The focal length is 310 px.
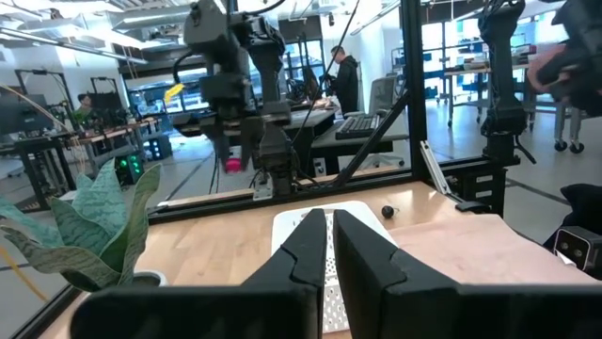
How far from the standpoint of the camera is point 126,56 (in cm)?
480.1

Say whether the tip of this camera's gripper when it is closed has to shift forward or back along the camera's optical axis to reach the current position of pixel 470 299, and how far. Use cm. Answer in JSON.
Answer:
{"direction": "back", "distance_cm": 7.4}

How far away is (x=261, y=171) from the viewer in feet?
2.68

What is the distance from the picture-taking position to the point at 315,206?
0.72 m

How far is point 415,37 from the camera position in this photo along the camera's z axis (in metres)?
0.71

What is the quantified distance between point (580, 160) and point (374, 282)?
411.4cm

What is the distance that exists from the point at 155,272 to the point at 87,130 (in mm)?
4268

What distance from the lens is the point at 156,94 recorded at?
16.054 feet

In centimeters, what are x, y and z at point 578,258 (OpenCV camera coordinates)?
(35.2, 11.0, 38.5)

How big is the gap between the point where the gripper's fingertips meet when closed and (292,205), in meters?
0.65

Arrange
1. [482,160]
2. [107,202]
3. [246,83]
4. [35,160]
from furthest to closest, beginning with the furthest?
[35,160] → [482,160] → [246,83] → [107,202]

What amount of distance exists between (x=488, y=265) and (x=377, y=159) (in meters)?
0.70

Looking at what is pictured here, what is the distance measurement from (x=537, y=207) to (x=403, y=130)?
195.8 centimetres

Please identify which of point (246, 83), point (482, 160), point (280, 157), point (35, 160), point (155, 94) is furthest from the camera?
point (155, 94)

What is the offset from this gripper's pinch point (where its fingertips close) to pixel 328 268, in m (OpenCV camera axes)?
(0.028, 0.128, 0.353)

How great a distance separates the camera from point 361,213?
2.121 feet

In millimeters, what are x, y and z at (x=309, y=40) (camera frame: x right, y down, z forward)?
(100, -2041, 4733)

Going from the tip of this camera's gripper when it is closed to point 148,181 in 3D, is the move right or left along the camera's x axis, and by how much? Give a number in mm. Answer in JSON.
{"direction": "left", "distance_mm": 173}

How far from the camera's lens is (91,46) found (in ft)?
15.19

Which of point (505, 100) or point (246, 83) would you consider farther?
point (505, 100)

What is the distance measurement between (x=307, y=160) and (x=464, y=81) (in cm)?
412.2

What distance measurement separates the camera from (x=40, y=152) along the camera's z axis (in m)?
3.50

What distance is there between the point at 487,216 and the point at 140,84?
549.8 centimetres

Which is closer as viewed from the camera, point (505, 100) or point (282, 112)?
point (282, 112)

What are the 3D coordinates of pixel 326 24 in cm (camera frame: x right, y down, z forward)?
(36.7, -232.5, 476.8)

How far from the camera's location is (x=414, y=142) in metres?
0.78

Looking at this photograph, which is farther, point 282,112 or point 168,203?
point 168,203
